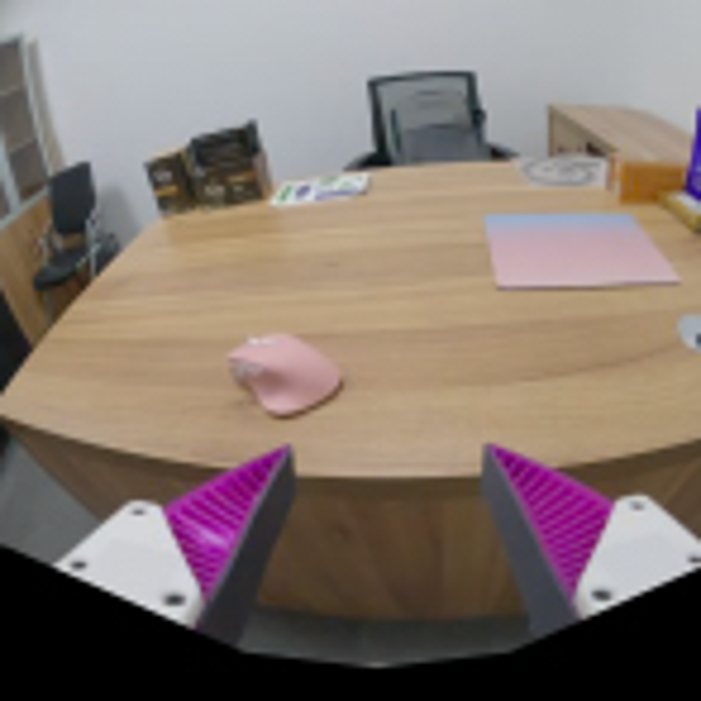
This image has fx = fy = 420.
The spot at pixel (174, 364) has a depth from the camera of 47 cm.
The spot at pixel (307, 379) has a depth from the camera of 40 cm.
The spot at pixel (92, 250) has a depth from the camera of 217 cm.
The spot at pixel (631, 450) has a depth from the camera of 28 cm.
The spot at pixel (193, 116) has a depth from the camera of 192 cm.
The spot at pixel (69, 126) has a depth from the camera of 201 cm.
